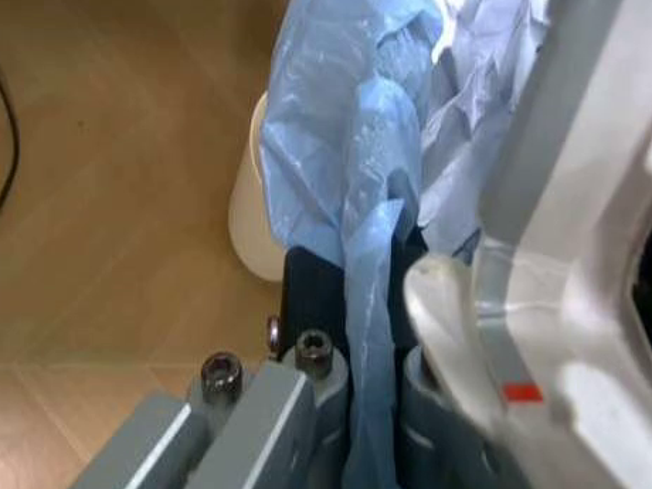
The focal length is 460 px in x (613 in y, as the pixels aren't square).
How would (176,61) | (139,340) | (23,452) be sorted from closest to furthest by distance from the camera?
(23,452) → (139,340) → (176,61)

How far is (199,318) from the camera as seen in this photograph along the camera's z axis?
0.852 metres

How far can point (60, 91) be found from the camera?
0.855 meters

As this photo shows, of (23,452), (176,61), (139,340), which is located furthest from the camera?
(176,61)

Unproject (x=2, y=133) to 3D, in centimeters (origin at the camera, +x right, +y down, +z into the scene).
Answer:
(-57.2, -14.7, 78.9)

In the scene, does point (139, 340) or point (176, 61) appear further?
point (176, 61)

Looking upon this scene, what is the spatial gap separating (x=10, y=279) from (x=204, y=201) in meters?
0.347

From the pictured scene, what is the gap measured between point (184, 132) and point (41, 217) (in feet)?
0.966

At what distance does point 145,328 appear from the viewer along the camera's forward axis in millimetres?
806

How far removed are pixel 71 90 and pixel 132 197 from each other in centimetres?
19.9

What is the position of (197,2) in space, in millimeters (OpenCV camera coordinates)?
(-297, -421, 1049)

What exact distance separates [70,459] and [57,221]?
30.3 centimetres

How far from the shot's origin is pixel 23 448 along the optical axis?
2.244 feet

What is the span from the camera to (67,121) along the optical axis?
2.775ft

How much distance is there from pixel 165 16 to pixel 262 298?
0.522 metres

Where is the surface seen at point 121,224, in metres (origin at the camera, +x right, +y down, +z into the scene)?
(-0.378, -0.028, 0.837)

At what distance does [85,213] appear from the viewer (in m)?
0.815

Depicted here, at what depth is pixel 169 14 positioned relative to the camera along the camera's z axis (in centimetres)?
100.7

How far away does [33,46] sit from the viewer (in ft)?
2.807

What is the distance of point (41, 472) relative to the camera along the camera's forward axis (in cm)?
68.6

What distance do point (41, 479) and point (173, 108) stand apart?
56.0 centimetres

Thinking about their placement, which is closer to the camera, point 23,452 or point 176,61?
point 23,452

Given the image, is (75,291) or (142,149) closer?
(75,291)
